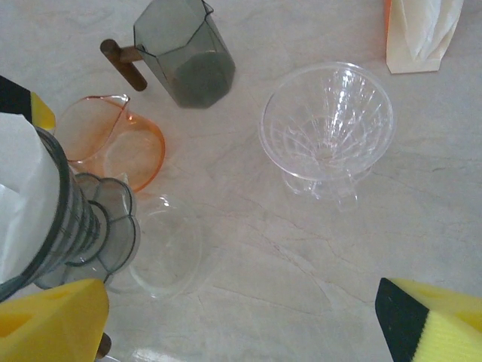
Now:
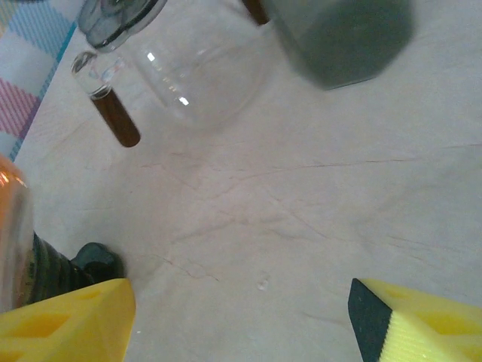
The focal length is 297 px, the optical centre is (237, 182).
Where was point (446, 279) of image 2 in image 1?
[245, 187]
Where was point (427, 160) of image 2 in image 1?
[241, 132]
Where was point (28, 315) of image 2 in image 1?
on the gripper
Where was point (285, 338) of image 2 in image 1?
[170, 232]
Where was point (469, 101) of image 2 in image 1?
[260, 103]
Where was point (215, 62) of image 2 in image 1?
hidden
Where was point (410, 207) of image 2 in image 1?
[233, 155]
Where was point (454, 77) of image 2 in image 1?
[255, 91]
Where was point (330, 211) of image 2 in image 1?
[195, 161]
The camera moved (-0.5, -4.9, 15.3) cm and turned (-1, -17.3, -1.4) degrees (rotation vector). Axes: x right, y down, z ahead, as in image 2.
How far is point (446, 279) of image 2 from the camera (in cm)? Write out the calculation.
Same point in image 1: (245, 187)
Lens distortion: small
Corrected for the turn = (245, 187) rotated by (1, 17.3, 1.4) degrees = (338, 183)
Disparity in x = 338 - 446 = -108 px
Pixels from centre = 338 - 237 = 101 px
Depth = (focal length · move right - pixels from centre · move ahead) / disparity = (297 · (-0.5) - 101 · 15.3) / (-108) = (-148.5 - 1545.3) / (-108) = -1693.8 / (-108) = 15.7 cm
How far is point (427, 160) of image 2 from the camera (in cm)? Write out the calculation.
Same point in image 1: (241, 132)
Lens distortion: small
Corrected for the turn = (241, 132) rotated by (1, 17.3, 1.4) degrees = (335, 125)
Disparity in x = 335 - 427 = -92 px
Pixels from centre = 335 - 237 = 98 px
Depth = (focal length · move right - pixels from centre · move ahead) / disparity = (297 · (-0.5) - 98 · 15.3) / (-92) = (-148.5 - 1499.4) / (-92) = -1647.9 / (-92) = 17.9 cm
